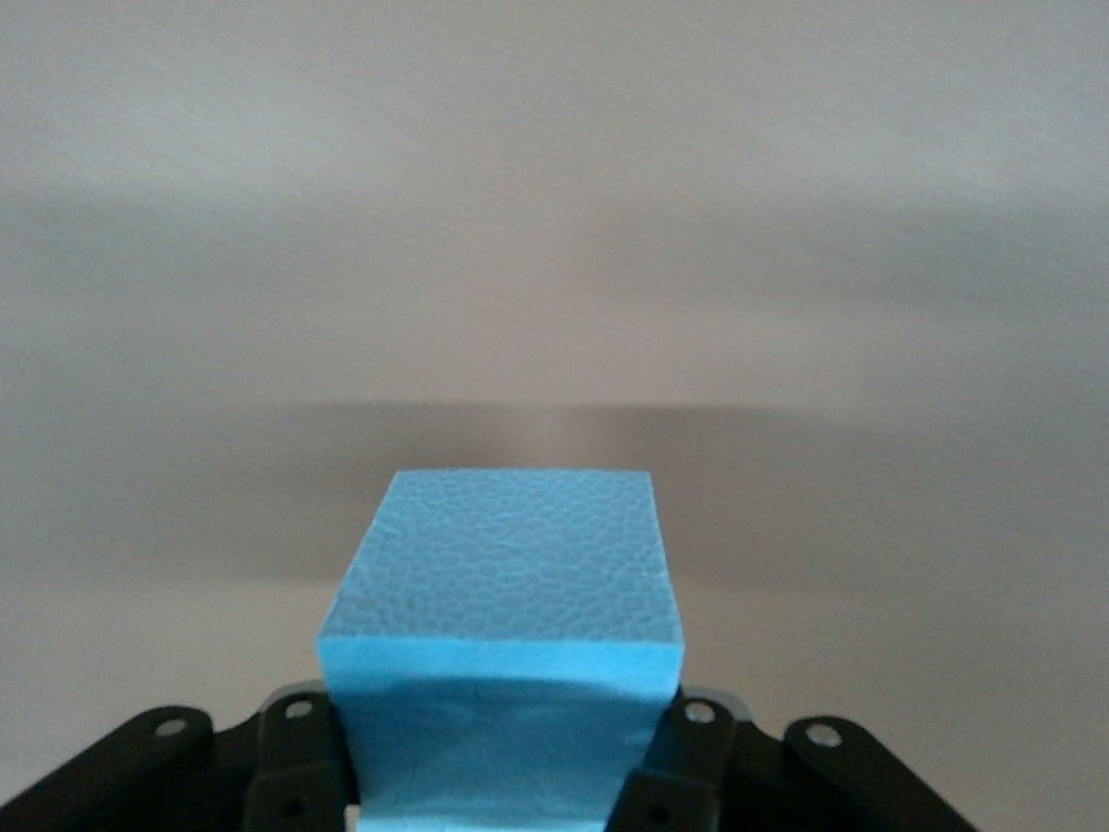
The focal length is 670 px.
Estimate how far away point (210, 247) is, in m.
0.217
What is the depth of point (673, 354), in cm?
22.4
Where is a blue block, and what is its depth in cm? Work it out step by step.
Pixel: (503, 645)
Edge pixels: (319, 650), (681, 650)
Apparent span = 681 - 319 = 362 px
Physical span: about 6.1 cm
Depth = focal length * physical span / apparent span = 670 * 6.1 / 362 = 11.3 cm
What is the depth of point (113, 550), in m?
0.255
